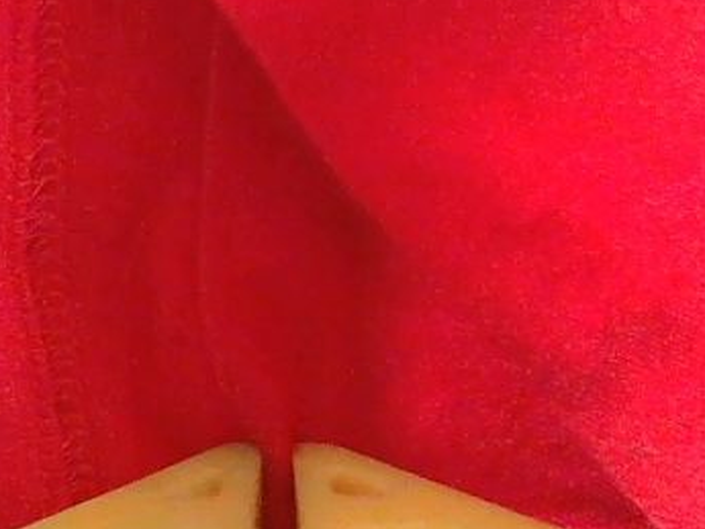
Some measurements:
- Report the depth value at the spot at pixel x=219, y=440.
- Roughly 9.5 cm.
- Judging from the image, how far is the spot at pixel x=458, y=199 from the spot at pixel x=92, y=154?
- Roughly 4.2 cm.
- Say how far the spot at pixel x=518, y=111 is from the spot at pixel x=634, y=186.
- Roughly 1.7 cm.
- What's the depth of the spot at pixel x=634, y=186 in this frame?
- Roughly 9.5 cm.
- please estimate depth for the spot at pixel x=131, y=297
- Roughly 9.2 cm.
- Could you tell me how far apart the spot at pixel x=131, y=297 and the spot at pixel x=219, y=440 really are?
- Roughly 2.0 cm.
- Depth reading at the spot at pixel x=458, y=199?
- Roughly 9.3 cm.
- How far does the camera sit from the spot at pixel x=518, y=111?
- Roughly 9.1 cm.
